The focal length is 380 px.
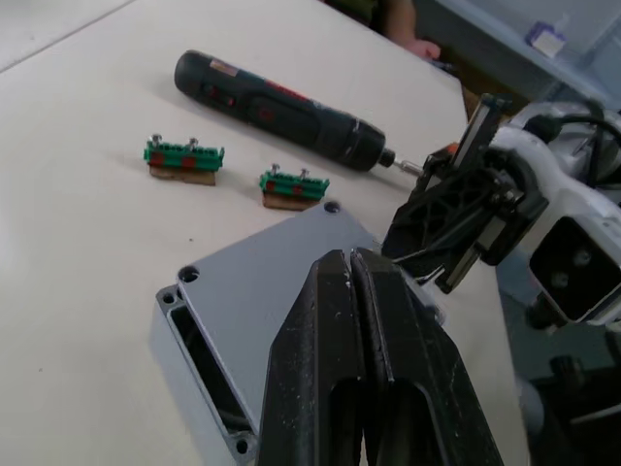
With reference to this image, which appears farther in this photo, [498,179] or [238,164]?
[238,164]

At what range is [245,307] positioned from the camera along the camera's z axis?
143 mm

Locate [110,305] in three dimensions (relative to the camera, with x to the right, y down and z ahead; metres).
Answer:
(-0.096, 0.035, 0.181)

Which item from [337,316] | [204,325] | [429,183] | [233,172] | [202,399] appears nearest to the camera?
[337,316]

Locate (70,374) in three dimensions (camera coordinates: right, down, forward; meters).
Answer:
(-0.101, 0.060, 0.158)

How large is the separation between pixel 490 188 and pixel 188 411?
17.1 cm

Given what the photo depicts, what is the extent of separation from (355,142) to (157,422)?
233mm

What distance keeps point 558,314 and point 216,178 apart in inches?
8.41

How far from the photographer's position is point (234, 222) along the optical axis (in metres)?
0.245

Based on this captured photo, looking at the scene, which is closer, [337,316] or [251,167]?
[337,316]

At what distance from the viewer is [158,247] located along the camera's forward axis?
0.212m

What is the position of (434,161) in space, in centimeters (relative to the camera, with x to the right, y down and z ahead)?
(6.7, -3.8, 20.7)

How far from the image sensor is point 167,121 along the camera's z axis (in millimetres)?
275

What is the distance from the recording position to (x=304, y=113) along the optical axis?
295 mm

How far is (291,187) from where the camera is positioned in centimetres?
26.6

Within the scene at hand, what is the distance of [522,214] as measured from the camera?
17.4 centimetres

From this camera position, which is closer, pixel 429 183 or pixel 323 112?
pixel 429 183

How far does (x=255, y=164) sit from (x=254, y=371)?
0.613ft

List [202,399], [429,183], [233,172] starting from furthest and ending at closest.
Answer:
[233,172]
[429,183]
[202,399]

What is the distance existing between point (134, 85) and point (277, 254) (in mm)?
211

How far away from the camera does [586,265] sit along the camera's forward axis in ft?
0.541

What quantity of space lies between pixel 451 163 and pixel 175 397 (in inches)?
6.86

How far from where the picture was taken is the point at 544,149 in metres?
0.198
